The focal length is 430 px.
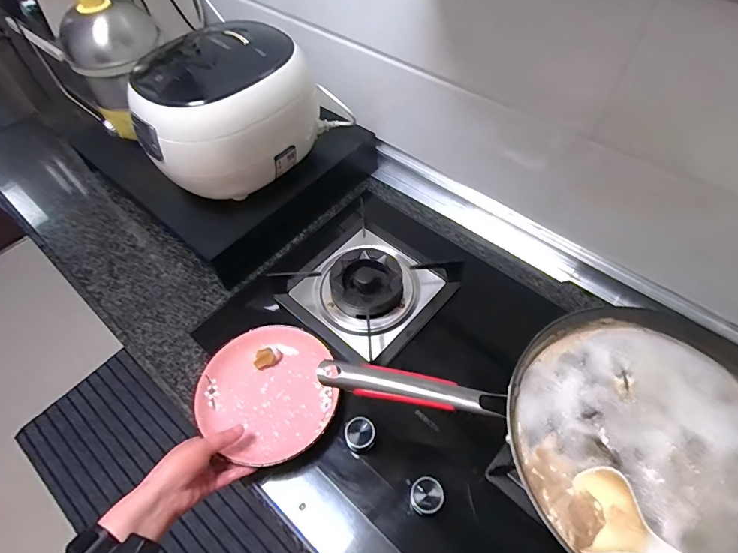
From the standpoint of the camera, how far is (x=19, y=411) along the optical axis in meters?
1.699

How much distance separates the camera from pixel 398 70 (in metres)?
0.781

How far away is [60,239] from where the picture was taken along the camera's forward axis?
0.887 meters

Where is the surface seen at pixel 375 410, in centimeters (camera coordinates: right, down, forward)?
(1.0, 21.8, 70.7)

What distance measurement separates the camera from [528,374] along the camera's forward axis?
20.59 inches

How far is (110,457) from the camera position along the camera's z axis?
1.509 m

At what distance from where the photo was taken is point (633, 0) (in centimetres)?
70.5

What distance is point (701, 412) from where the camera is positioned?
49.5 centimetres

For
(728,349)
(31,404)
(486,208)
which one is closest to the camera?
(728,349)

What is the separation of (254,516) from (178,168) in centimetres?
104.9

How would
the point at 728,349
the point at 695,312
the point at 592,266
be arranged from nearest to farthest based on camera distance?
the point at 728,349
the point at 695,312
the point at 592,266

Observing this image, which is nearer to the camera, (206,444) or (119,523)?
(119,523)

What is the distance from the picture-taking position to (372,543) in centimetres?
53.9

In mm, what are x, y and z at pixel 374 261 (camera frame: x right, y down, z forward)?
(9, -26, 727)

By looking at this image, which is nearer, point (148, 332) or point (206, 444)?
point (206, 444)

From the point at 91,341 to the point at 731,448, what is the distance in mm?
2089

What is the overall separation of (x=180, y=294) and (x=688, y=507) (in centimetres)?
76.9

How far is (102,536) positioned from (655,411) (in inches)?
23.46

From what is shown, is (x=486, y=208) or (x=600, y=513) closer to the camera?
(x=600, y=513)

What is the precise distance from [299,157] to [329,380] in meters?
0.432

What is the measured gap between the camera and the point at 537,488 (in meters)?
0.451

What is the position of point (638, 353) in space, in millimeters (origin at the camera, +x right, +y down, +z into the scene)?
(332, 95, 534)

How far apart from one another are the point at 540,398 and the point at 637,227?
52.4 cm
